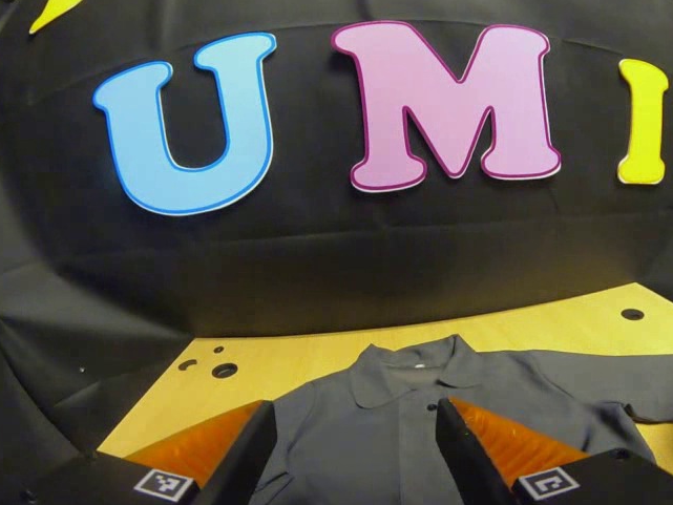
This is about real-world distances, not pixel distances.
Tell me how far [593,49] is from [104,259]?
1.07 meters

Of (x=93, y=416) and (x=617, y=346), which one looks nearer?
(x=617, y=346)

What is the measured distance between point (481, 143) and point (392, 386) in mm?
444

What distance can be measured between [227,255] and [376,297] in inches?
11.44

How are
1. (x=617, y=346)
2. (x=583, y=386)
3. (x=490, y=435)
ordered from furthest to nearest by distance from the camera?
(x=617, y=346) → (x=583, y=386) → (x=490, y=435)

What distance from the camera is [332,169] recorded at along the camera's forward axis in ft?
1.65

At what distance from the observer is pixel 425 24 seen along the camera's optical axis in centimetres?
38.6

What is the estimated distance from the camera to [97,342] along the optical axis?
2.071 ft

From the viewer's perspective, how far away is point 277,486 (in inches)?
11.60

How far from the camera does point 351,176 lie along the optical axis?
1.658ft

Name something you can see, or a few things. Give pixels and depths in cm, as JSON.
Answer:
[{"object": "dark grey collared shirt", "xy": [356, 458], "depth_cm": 32.2}, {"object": "wooden table", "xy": [524, 332], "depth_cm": 54.1}]

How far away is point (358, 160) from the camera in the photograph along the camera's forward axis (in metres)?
0.49

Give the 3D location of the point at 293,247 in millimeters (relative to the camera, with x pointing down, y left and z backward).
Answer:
(-10, 74, -576)

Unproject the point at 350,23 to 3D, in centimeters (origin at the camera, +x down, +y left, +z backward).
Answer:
(-39.1, -1.5, -39.6)

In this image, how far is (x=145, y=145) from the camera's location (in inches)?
18.96

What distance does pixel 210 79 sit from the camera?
17.25 inches

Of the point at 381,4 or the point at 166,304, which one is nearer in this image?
the point at 381,4

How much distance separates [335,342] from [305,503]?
0.39 m
